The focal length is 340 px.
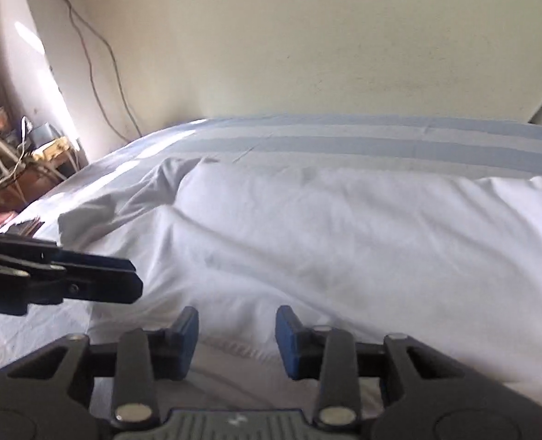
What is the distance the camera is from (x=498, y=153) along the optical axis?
1.022 ft

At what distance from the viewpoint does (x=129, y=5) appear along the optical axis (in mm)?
581

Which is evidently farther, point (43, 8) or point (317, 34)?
point (43, 8)

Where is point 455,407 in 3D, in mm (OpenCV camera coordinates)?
(38, 36, 54)

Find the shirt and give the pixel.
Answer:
[359,249]

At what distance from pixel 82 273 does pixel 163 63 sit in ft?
1.910

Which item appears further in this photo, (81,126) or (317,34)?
(81,126)

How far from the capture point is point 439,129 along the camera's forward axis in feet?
1.306

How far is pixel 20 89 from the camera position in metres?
0.739

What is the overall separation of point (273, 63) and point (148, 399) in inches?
21.60

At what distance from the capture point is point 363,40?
1.390 ft

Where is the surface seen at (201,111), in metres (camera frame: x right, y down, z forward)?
(-0.137, -0.220, 0.662)

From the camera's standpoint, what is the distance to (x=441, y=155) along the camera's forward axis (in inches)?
12.93

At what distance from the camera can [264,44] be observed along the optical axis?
0.508 meters

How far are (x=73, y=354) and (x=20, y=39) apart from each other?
93.0cm

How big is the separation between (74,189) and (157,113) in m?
0.295

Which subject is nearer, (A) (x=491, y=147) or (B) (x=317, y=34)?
(A) (x=491, y=147)

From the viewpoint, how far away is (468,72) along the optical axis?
0.364m
